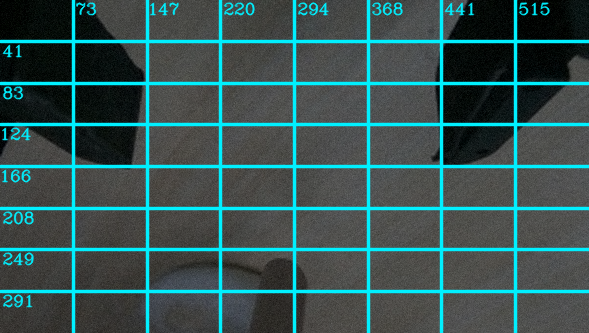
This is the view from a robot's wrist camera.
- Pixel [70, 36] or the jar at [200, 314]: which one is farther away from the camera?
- the jar at [200, 314]
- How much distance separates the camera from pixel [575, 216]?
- ~15.8 cm
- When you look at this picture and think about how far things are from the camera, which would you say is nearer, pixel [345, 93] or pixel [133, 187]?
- pixel [345, 93]
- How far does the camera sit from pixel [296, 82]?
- ~13.8 cm
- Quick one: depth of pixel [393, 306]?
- ~19.8 cm
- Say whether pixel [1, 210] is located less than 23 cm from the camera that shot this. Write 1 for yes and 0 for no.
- 1
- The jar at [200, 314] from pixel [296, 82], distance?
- ~13.4 cm
